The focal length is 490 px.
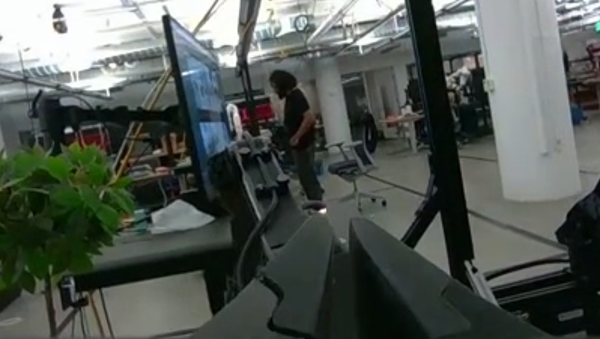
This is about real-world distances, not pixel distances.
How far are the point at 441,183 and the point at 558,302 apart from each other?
28.7cm

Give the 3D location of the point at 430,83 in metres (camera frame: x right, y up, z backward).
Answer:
(0.210, 0.138, -0.780)

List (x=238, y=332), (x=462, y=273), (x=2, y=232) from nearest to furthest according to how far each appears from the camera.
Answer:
(x=238, y=332) → (x=2, y=232) → (x=462, y=273)

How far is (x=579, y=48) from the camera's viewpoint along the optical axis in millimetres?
4881

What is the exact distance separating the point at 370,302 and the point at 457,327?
0.076 feet

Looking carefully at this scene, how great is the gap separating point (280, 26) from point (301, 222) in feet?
15.304

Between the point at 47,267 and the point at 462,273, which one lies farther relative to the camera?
the point at 462,273

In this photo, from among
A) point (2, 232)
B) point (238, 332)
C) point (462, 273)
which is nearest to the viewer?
point (238, 332)

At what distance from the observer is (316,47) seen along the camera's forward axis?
16.296ft

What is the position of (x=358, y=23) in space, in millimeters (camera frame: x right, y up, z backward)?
(597, 1491, -4934)

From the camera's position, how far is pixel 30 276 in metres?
0.568

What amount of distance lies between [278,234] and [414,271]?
352mm

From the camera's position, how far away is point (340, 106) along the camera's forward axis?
4958 mm

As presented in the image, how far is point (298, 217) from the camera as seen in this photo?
45.0cm

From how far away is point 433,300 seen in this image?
68mm

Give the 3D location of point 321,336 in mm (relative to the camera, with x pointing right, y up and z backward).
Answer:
(3, -21, -62)

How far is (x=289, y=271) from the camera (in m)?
0.078

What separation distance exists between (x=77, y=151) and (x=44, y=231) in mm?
105

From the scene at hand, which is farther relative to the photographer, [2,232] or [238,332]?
[2,232]

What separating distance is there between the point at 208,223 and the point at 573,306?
0.813 metres

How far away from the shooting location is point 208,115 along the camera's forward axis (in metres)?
1.215

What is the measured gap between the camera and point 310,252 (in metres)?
0.086
